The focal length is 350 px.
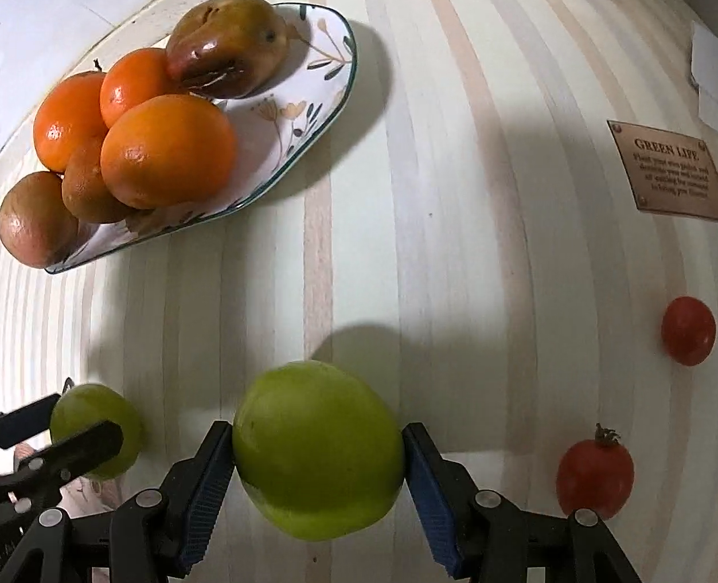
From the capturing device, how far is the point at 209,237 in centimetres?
17.1

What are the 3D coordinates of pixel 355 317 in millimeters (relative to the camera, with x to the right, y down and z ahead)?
(-1, 10, 142)

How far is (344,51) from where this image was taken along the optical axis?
14.1 centimetres

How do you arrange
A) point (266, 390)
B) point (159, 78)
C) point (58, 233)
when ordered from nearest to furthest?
point (266, 390)
point (159, 78)
point (58, 233)

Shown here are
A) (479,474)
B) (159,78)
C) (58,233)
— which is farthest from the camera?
(58,233)

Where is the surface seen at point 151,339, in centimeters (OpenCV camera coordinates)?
(-11.4, 2.4, 17.1)

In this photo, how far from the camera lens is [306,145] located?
0.131m

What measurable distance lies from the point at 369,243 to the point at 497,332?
0.203 feet

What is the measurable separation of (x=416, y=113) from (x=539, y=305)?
0.331 feet

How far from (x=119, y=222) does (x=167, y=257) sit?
0.051 m

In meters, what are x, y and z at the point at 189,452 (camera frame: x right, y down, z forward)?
(-0.085, 0.081, 0.152)

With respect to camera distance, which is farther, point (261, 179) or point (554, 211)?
point (261, 179)

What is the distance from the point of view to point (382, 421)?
3.76 inches

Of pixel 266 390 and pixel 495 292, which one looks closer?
pixel 266 390

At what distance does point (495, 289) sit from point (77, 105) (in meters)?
0.254

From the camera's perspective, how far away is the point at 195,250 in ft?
0.564

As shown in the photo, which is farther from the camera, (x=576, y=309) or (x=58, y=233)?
(x=58, y=233)

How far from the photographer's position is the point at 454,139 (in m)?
0.145

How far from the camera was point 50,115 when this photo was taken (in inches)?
5.62

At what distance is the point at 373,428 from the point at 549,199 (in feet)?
0.373

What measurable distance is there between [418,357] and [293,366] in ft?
0.165

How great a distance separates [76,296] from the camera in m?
0.203

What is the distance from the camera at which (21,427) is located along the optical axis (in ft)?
0.377
